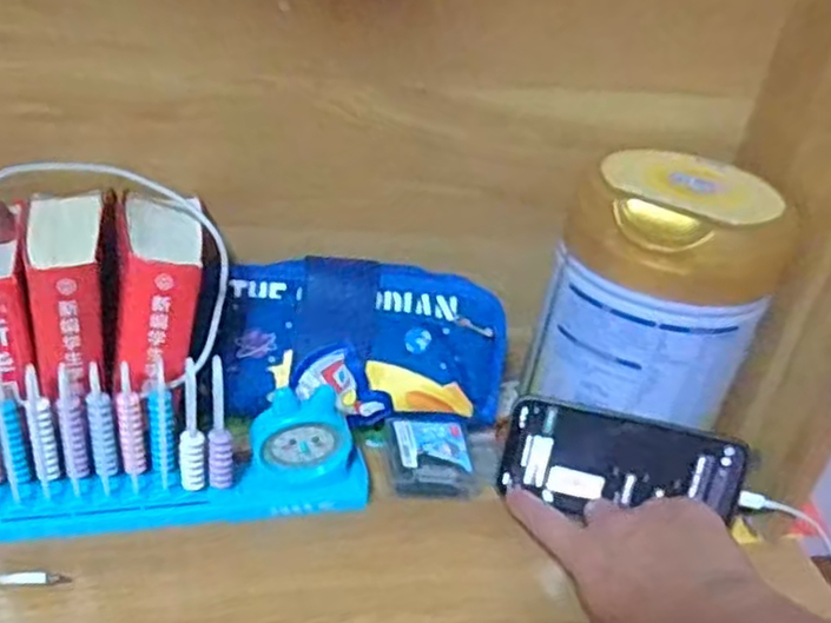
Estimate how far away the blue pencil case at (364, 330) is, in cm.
59.0
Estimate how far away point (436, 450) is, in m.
0.56
